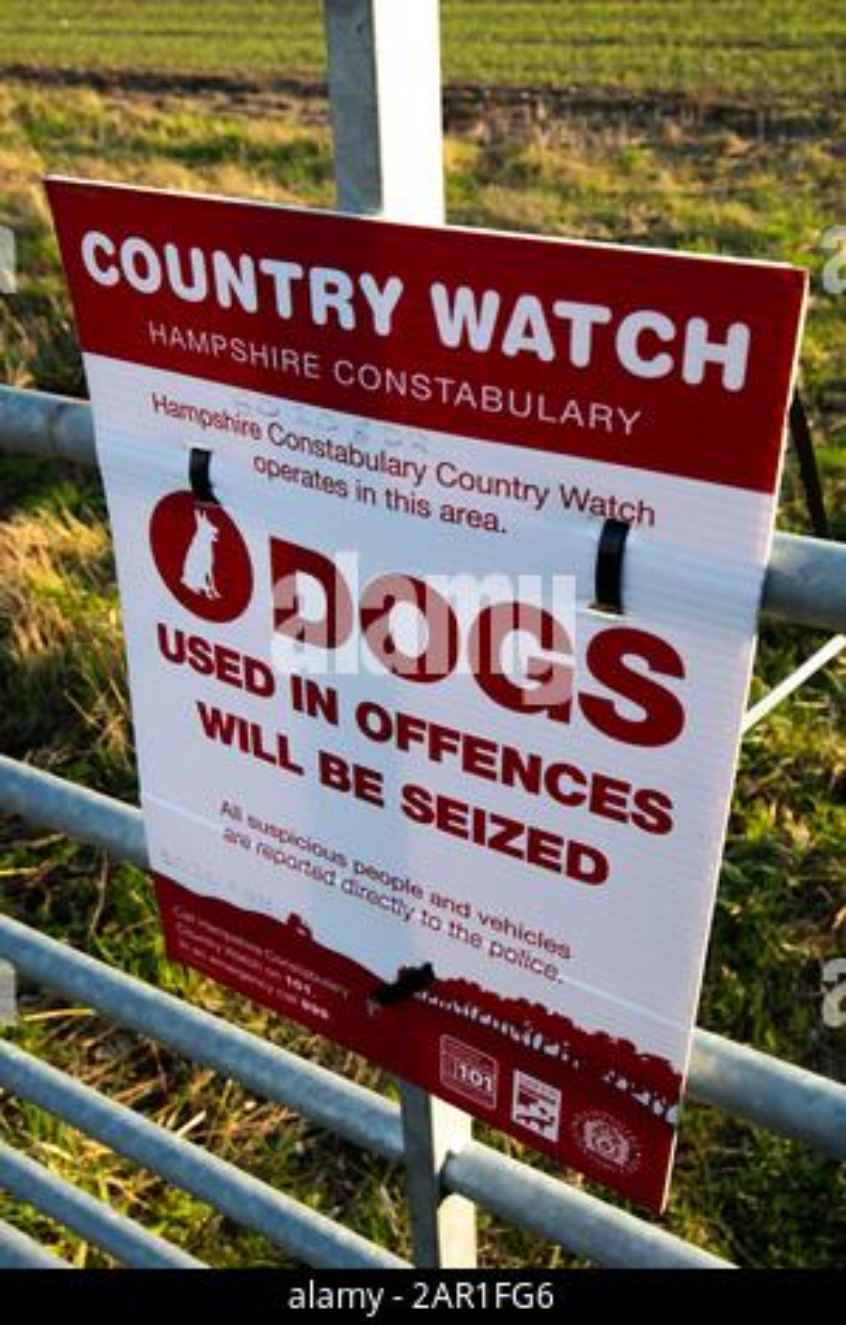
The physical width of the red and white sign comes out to thirty-eight centimetres.
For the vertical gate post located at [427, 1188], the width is five centimetres.
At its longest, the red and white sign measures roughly fifty-seven centimetres.
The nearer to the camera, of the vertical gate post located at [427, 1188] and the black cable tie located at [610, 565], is the black cable tie.
